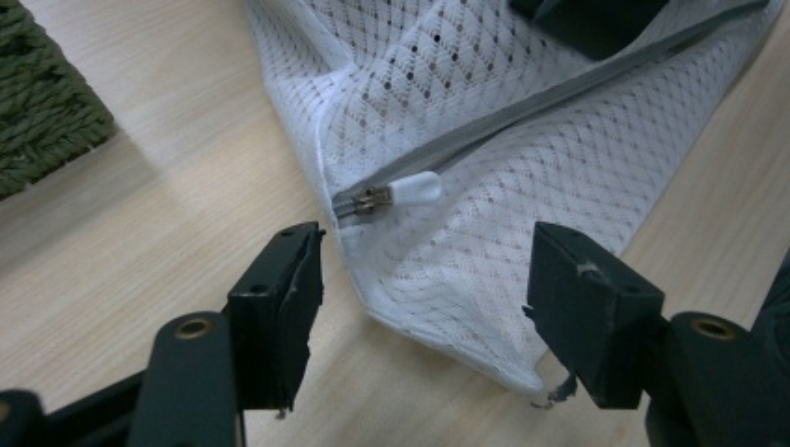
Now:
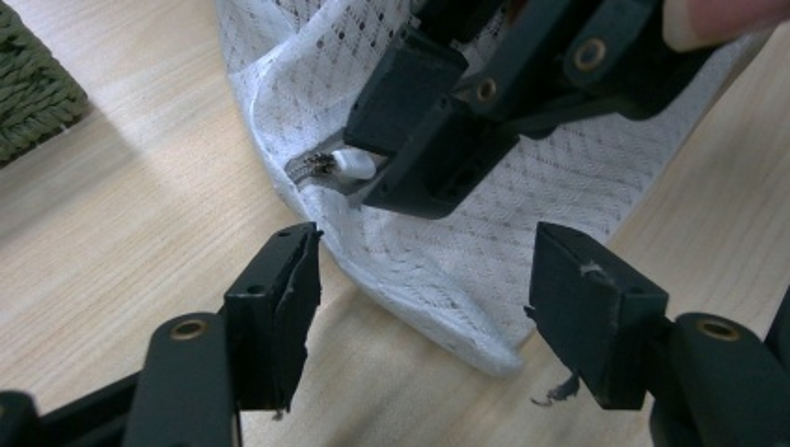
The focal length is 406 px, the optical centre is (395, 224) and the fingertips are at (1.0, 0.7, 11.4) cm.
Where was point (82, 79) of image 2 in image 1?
[109, 103]
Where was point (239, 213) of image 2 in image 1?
[253, 230]
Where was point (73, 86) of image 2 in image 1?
[103, 110]
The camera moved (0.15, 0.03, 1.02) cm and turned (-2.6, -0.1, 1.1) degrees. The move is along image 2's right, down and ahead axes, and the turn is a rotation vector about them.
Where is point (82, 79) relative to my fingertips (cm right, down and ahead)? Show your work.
Match in image 1: (109, 103)
Lens distortion: small
Without the rotation = (109, 103) rotated by (2.6, 0.1, -1.1) degrees = (103, 88)
Shift in x = 103 − 82 = 21 px
Pixels from centre = 103 − 395 = -292 px
Depth = (focal length × move right − pixels from centre × move ahead) ÷ shift = (406 × 0.15 − (-292) × 1.02) ÷ 21 = (60.9 − (-297.84)) ÷ 21 = 358.74 ÷ 21 = 17.1 cm
Right of the camera = (x − centre x) × depth ÷ focal length = (82 − 395) × 17.1 ÷ 406 = -13.2 cm
Down from the camera = (y − centre y) × depth ÷ focal length = (79 − 224) × 17.1 ÷ 406 = -6.1 cm
From the fingertips = (right, down, depth) − fingertips = (-13.2, -6.1, 17.1) − (1.0, 0.7, 11.4) = (-14.2, -6.8, 5.7) cm
Would the fingertips close on that exact spot? no
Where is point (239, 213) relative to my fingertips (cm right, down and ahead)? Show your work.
Match in image 1: (253, 230)
Lens distortion: small
Without the rotation = (253, 230) rotated by (2.6, 0.1, -1.1) degrees = (254, 214)
Shift in x = 254 − 239 = 15 px
Pixels from centre = 254 − 395 = -141 px
Depth = (focal length × move right − pixels from centre × move ahead) ÷ shift = (406 × 0.15 − (-141) × 1.02) ÷ 15 = (60.9 − (-143.82)) ÷ 15 = 204.72 ÷ 15 = 13.6 cm
Right of the camera = (x − centre x) × depth ÷ focal length = (239 − 395) × 13.6 ÷ 406 = -5.2 cm
Down from the camera = (y − centre y) × depth ÷ focal length = (213 − 224) × 13.6 ÷ 406 = -0.4 cm
From the fingertips = (right, down, depth) − fingertips = (-5.2, -0.4, 13.6) − (1.0, 0.7, 11.4) = (-6.2, -1.1, 2.2) cm
Would the fingertips close on that exact spot? no
